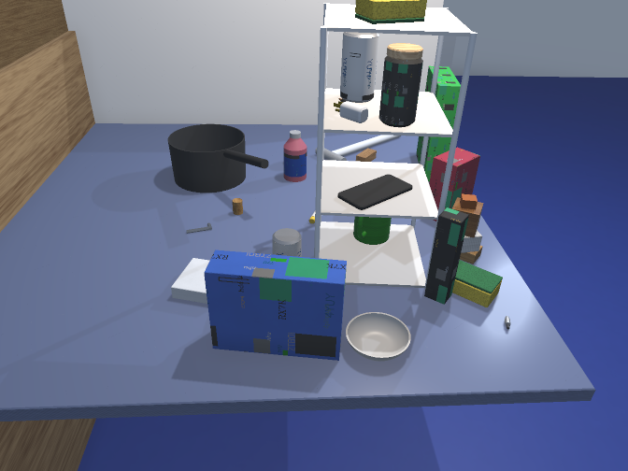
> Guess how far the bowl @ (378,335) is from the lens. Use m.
The distance from the camera to the bowl @ (378,335) is 0.886m.
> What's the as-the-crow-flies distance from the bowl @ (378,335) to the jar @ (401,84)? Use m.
The distance from the bowl @ (378,335) to the jar @ (401,84) is 0.426m.
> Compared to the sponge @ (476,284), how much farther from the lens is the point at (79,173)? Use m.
Subtracting the depth of the sponge @ (476,284) from that of the point at (79,173) gives 0.448m.
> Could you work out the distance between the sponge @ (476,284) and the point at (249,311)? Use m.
The straight-line distance between the sponge @ (476,284) and the point at (249,311) is 0.438m.
